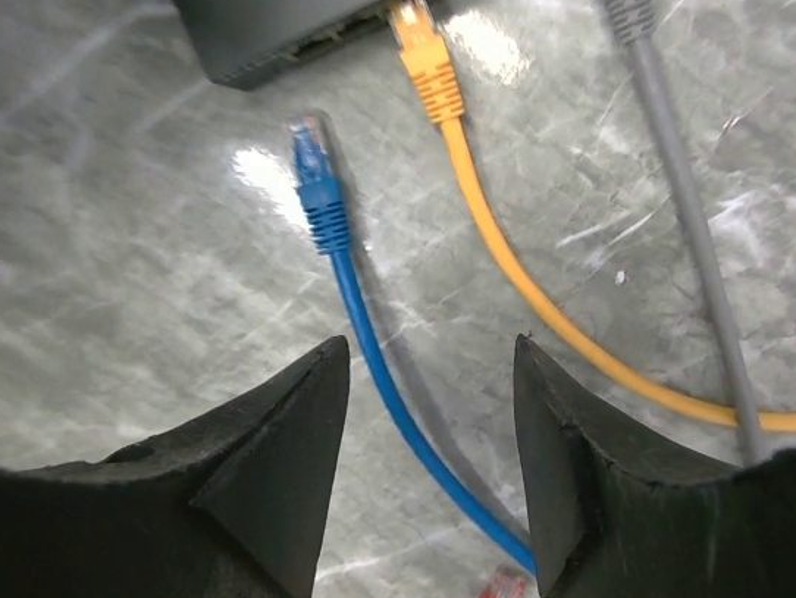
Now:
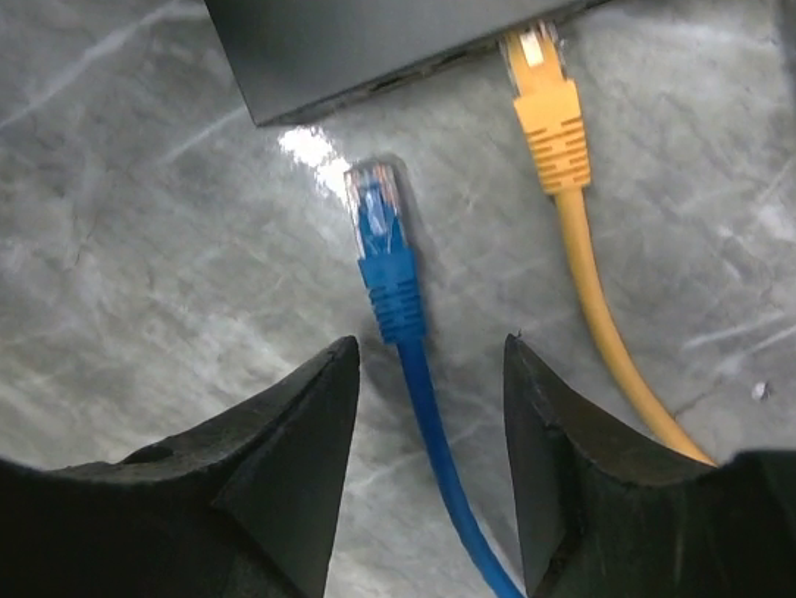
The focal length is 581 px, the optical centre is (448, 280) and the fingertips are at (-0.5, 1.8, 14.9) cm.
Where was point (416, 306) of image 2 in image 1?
[343, 223]
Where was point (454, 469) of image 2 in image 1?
[388, 371]
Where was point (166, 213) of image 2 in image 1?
[145, 171]
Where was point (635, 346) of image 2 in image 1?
[519, 248]
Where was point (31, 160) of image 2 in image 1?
[34, 136]
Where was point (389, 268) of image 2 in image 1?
[320, 192]
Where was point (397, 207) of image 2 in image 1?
[324, 149]
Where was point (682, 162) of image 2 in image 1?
[537, 98]
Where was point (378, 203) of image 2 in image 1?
[308, 142]
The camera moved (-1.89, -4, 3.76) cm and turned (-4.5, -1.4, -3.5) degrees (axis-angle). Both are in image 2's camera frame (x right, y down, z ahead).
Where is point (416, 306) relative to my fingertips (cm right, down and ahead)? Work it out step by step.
Same point in image 1: (343, 223)
Lens distortion: small
With the camera's turn undone = (343, 223) rotated by (4.5, 1.4, 3.5) degrees = (362, 171)
Shift in y = 171 − 306 = -135 px
Pixels from centre = 171 − 280 = -109 px
Depth = (focal length × move down − pixels from centre × move ahead) / shift = (581 × (-4) − (-109) × 3.76) / (-135) = (-2324 − (-409.84)) / (-135) = -1914.16 / (-135) = 14.2 cm
Right of the camera = (x − centre x) × depth / focal length = (416 − 448) × 14.2 / 581 = -0.8 cm
Down from the camera = (y − centre y) × depth / focal length = (306 − 280) × 14.2 / 581 = 0.6 cm
From the fingertips = (right, down, depth) − fingertips = (-0.8, 0.6, 14.2) − (-0.5, 1.8, 14.9) = (-0.3, -1.2, -0.7) cm
Between the fingers? maybe
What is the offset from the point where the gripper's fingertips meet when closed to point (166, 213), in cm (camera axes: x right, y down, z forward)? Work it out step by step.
Same point in image 1: (145, 171)
Lens distortion: small
With the camera's turn undone = (145, 171) rotated by (4.5, 1.4, 3.5) degrees = (166, 106)
Shift in y = 106 − 213 = -107 px
Pixels from centre = 106 − 280 = -174 px
Depth = (focal length × move down − pixels from centre × move ahead) / shift = (581 × (-4) − (-174) × 3.76) / (-107) = (-2324 − (-654.24)) / (-107) = -1669.76 / (-107) = 15.6 cm
Right of the camera = (x − centre x) × depth / focal length = (166 − 448) × 15.6 / 581 = -7.6 cm
Down from the camera = (y − centre y) × depth / focal length = (213 − 280) × 15.6 / 581 = -1.8 cm
From the fingertips = (right, down, depth) − fingertips = (-7.6, -1.8, 15.6) − (-0.5, 1.8, 14.9) = (-7.1, -3.6, 0.7) cm
Between the fingers? no
